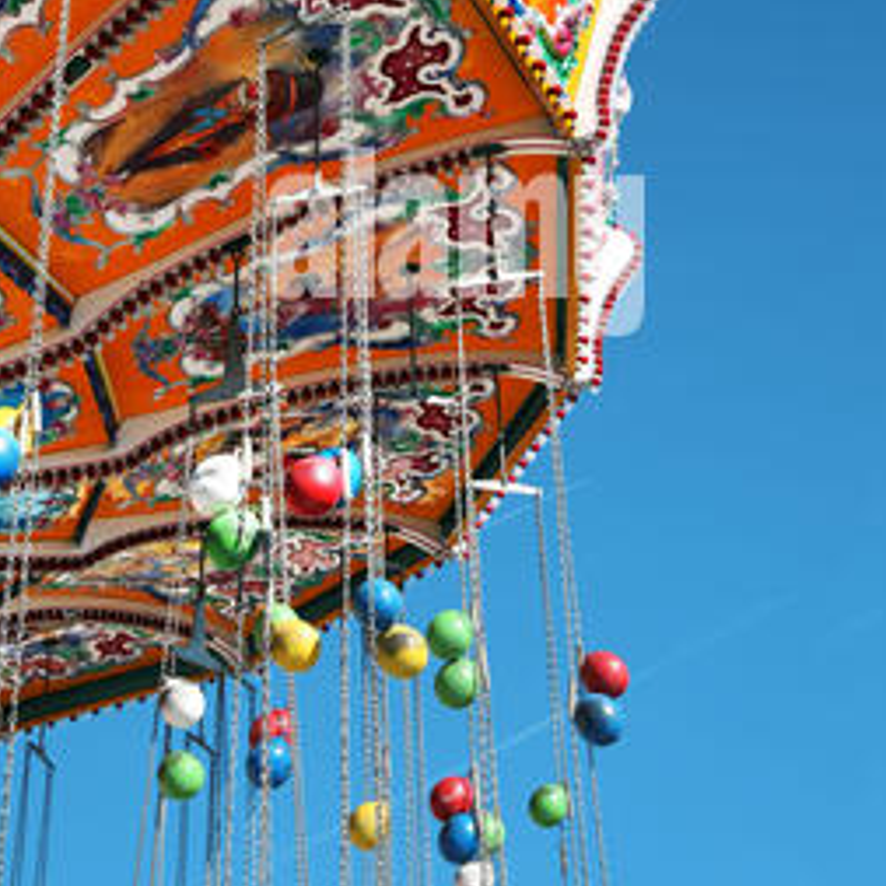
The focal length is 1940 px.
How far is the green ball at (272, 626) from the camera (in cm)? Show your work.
Endpoints: (288, 606), (253, 649)
Physical size ≈ 22.1 cm
Size in the image = √((288 − 253)² + (649 − 606)²) = 55 px
Depth = focal length × physical size / size in the image = 1940 × 22.1 / 55 = 779.5 cm
